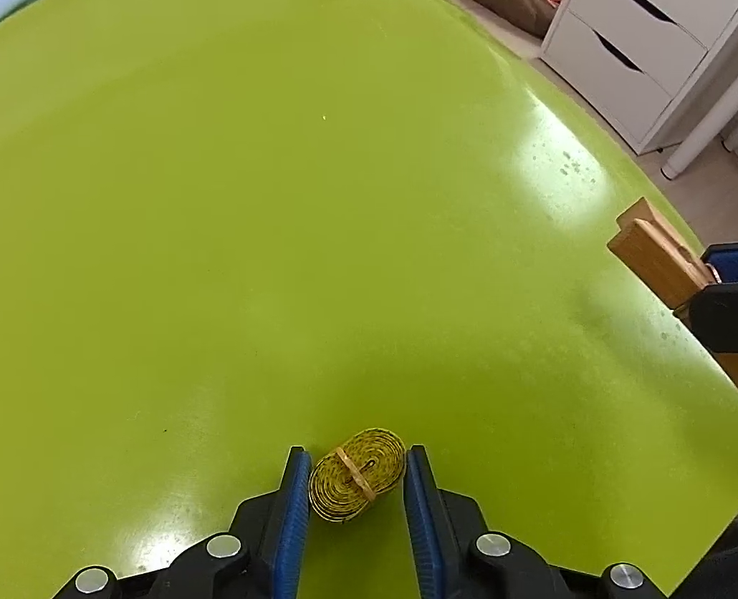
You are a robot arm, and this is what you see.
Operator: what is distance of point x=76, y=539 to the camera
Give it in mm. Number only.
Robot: 103
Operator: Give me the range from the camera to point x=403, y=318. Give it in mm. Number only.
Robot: 150
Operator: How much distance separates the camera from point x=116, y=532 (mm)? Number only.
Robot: 107
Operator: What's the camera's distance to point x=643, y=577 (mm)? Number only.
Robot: 57
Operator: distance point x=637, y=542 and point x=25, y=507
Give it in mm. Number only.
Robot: 221
